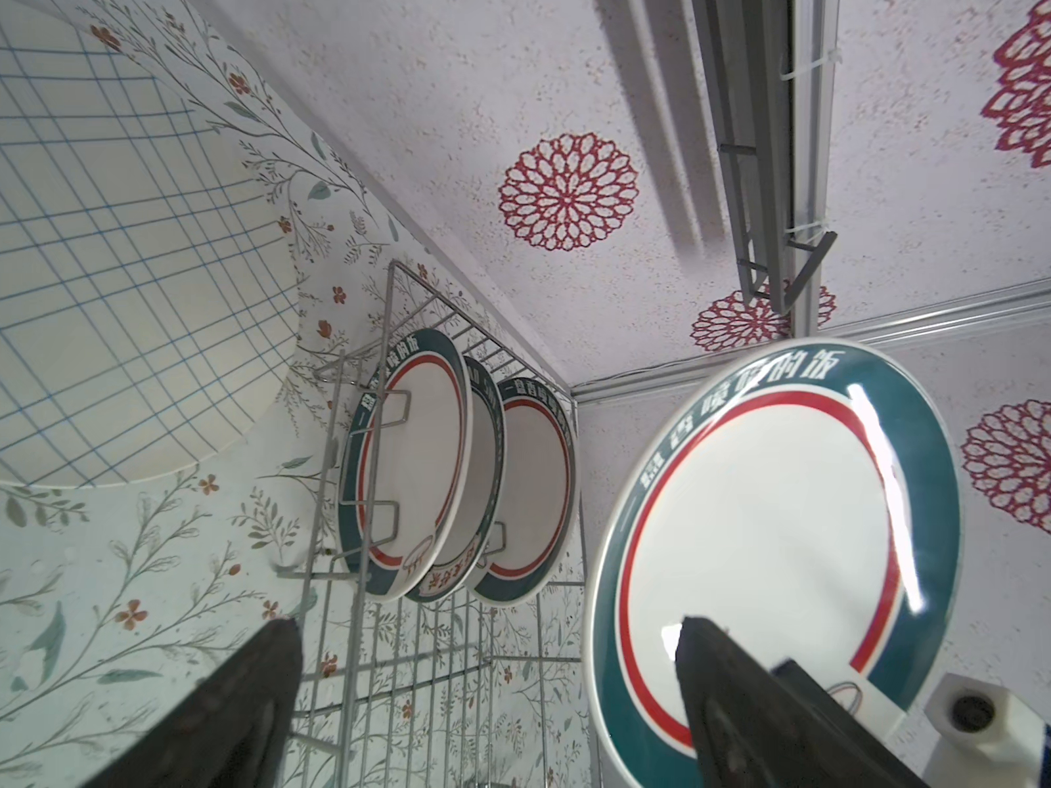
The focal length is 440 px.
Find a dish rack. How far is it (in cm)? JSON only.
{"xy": [450, 658], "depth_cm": 45.3}
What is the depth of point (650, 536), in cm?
18.1
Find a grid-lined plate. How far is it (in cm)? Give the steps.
Location: (100, 321)
Edge pixels: (97, 40), (97, 484)
Apparent span = 484 - 40 = 444 px
Real span ≈ 25.6 cm
Distance from the camera = focal length × real span / apparent span = 440 × 25.6 / 444 = 25.4 cm
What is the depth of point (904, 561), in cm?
21.4
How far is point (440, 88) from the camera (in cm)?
44.1
